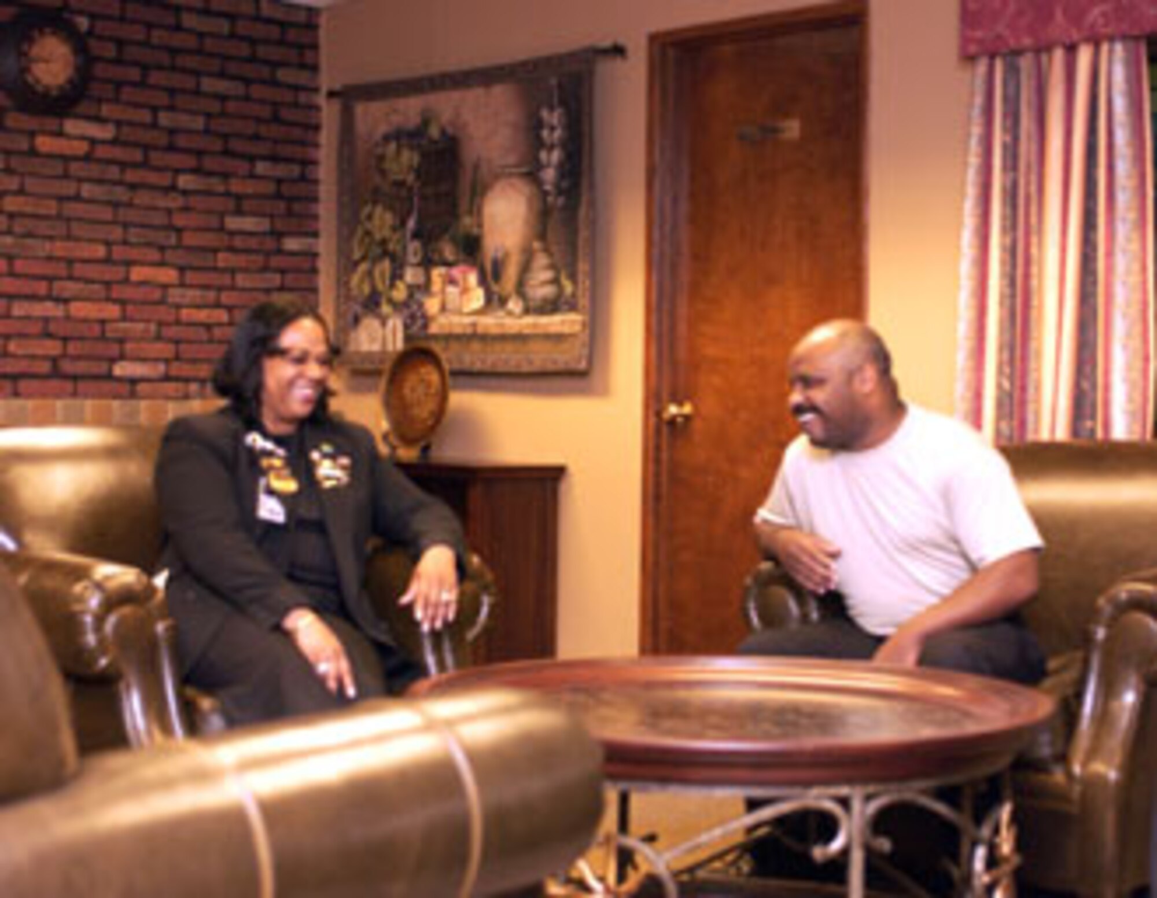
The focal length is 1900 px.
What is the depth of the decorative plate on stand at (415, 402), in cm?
640.2
